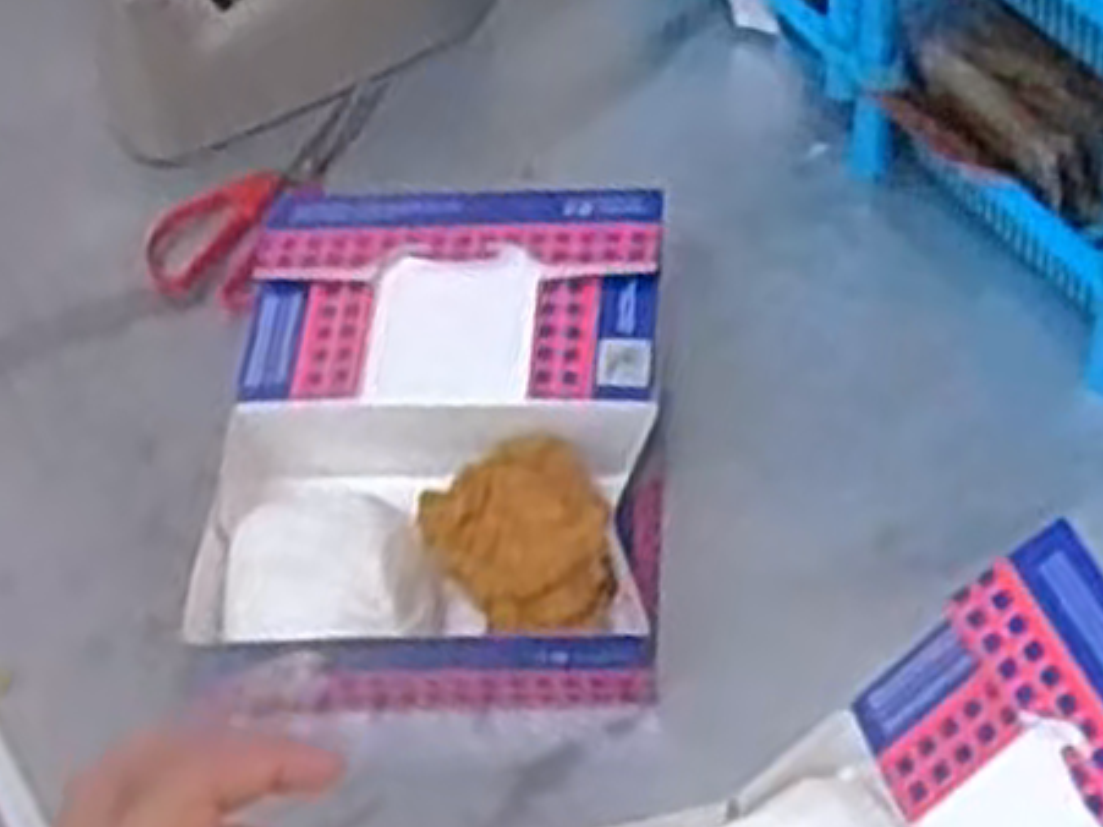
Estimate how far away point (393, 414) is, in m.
0.759
